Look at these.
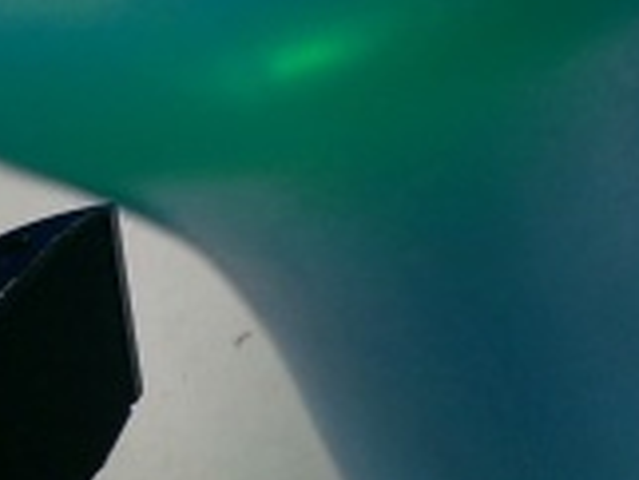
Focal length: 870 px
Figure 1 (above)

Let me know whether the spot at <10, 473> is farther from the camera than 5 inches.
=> No.
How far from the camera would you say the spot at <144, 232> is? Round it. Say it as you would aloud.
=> Ten inches.
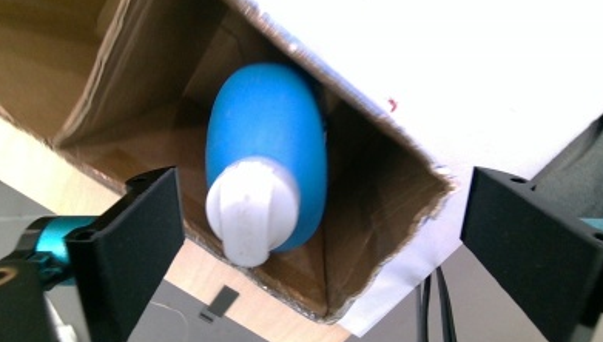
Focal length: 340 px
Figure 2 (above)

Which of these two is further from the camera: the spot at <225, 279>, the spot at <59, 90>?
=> The spot at <225, 279>.
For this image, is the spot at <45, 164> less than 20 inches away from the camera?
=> Yes.
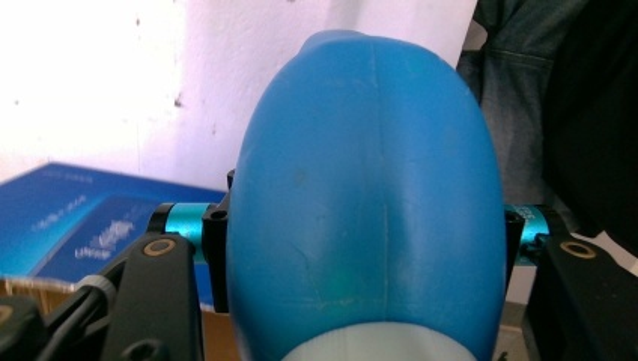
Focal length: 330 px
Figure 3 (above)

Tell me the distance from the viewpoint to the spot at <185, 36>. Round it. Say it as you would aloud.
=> Twelve inches.
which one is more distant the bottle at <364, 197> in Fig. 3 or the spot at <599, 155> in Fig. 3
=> The spot at <599, 155> in Fig. 3.
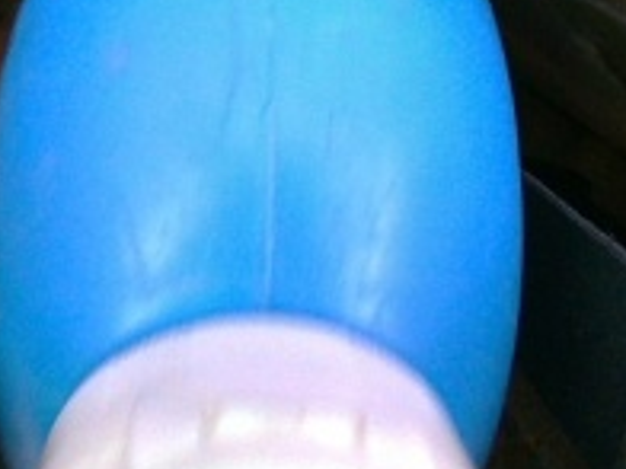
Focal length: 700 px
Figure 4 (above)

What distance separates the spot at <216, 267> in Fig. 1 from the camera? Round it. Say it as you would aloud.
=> Nine inches.
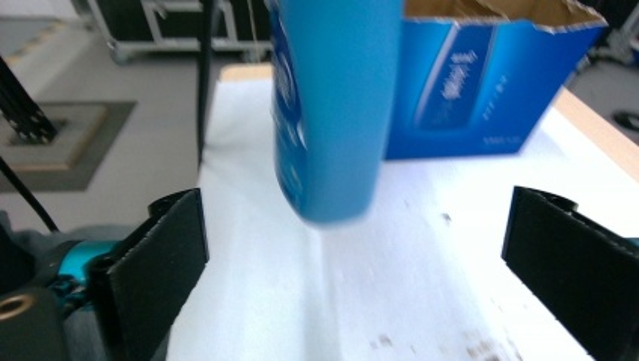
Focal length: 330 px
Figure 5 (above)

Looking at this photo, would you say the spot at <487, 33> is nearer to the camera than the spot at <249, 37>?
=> Yes.
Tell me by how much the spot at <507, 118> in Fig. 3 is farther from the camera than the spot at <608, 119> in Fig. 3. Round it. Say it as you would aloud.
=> Three inches.
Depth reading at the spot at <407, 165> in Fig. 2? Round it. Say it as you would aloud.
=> Seven inches.
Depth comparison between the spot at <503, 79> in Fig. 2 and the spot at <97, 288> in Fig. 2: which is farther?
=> The spot at <503, 79> in Fig. 2.
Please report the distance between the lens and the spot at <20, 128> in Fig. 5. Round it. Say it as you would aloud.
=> Fifty-one inches.
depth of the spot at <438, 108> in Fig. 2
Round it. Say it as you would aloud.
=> Eleven inches.
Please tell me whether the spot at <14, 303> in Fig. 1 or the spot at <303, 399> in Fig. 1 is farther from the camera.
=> The spot at <303, 399> in Fig. 1.
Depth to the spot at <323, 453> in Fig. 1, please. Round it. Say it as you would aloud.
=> Seven inches.
